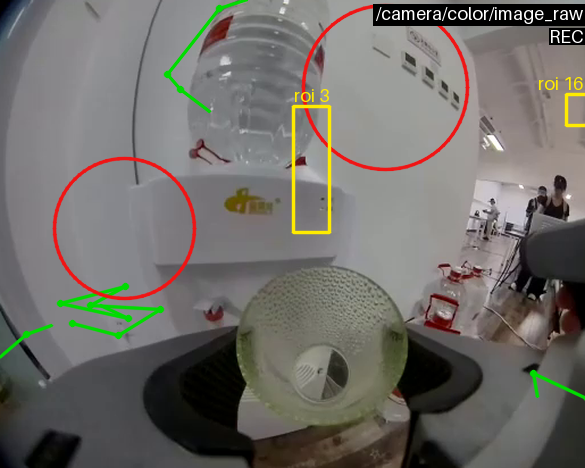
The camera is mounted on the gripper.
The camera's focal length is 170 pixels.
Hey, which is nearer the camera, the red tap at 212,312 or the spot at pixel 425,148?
The red tap at 212,312.
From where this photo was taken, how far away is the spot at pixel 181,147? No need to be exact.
38 centimeters.
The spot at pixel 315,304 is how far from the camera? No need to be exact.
9 centimeters.
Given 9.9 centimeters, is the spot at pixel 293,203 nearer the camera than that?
No.
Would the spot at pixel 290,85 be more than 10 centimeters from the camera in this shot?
Yes.
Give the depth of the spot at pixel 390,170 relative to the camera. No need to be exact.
57 centimeters.
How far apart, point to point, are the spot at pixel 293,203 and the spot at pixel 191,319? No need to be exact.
23 centimeters.
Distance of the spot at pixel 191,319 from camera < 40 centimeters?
Yes.
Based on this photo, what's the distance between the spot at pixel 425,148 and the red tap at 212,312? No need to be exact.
94 centimeters.
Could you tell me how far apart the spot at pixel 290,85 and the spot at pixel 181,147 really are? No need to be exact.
32 centimeters.
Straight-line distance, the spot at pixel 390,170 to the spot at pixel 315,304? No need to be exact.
66 centimeters.
